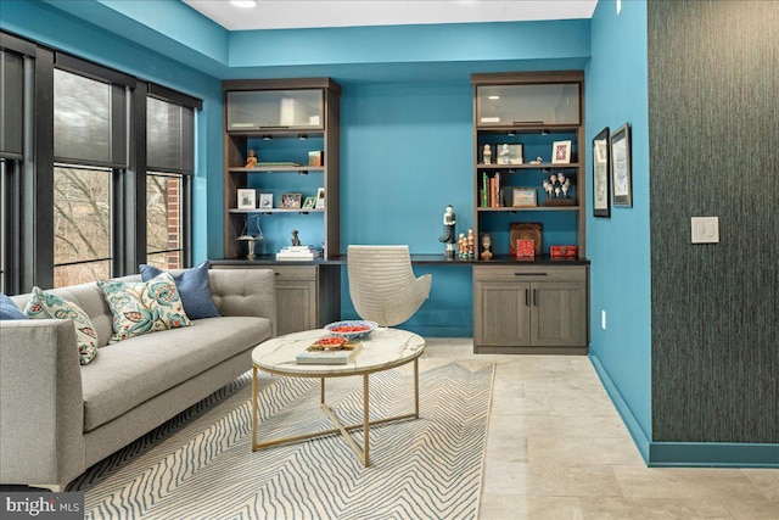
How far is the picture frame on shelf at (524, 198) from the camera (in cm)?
550.4
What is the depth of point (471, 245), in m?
5.50
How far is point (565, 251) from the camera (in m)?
5.37
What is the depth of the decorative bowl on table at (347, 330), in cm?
332.6
